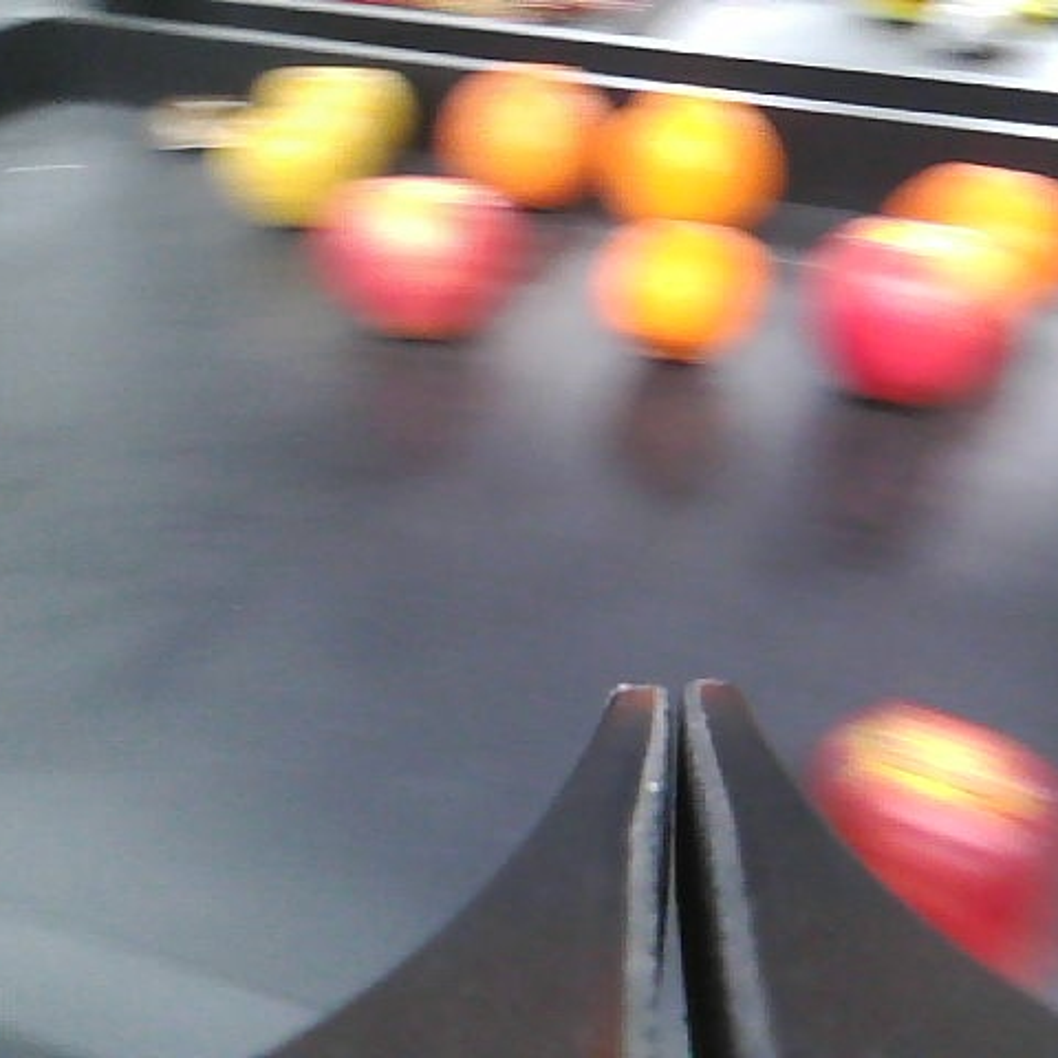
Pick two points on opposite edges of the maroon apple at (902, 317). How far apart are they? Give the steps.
Actual size ~ 8.6 cm
Opposite edges: (842, 384), (956, 259)
Size in pixels = sqrt((956 - 842)**2 + (384 - 259)**2) = 169 px
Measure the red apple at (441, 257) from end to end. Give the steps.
Actual size ~ 13.7 cm
Opposite edges: (314, 257), (523, 257)
Size in pixels = 523 - 314 = 209 px
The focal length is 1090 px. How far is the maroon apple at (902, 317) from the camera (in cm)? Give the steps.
Depth = focal length * actual size / size in pixels = 1090 * 8.6 / 169 = 55.5 cm
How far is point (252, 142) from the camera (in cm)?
72.4
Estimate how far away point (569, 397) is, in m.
0.59
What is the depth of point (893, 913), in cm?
7.5
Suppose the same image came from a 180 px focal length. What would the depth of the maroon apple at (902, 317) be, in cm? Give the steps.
Depth = focal length * actual size / size in pixels = 180 * 8.6 / 169 = 9.2 cm
